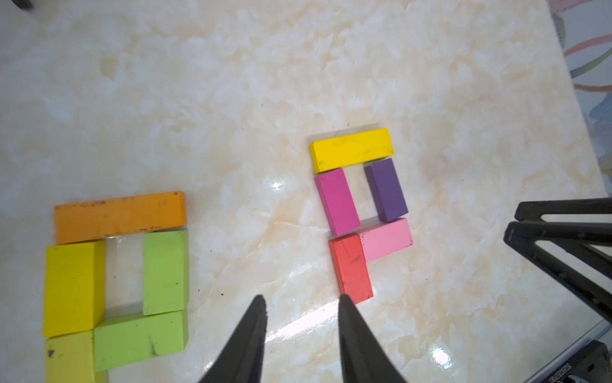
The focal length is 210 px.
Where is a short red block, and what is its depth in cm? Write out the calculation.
Location: (351, 274)
Endpoints: (335, 273), (366, 266)
Apparent span = sqrt((366 - 335)^2 + (273 - 266)^2) = 32 px
Real span: about 3.2 cm
Distance from the camera = focal length * real span / apparent span = 210 * 3.2 / 32 = 21.0 cm
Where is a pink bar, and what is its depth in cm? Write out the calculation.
Location: (341, 212)
Endpoints: (327, 172), (347, 232)
Apparent span = sqrt((347 - 327)^2 + (232 - 172)^2) = 63 px
Real span: about 6.1 cm
Distance from the camera = focal length * real span / apparent span = 210 * 6.1 / 63 = 20.3 cm
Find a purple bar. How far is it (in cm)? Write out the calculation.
Location: (381, 174)
Endpoints: (372, 195), (400, 186)
Apparent span = sqrt((400 - 372)^2 + (195 - 186)^2) = 29 px
Real span: about 3.2 cm
Distance from the camera = focal length * real span / apparent span = 210 * 3.2 / 29 = 23.2 cm
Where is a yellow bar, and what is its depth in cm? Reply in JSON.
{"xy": [351, 149], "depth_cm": 22.5}
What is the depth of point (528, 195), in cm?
30.4
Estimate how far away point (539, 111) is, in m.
0.327
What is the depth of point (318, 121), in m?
0.236
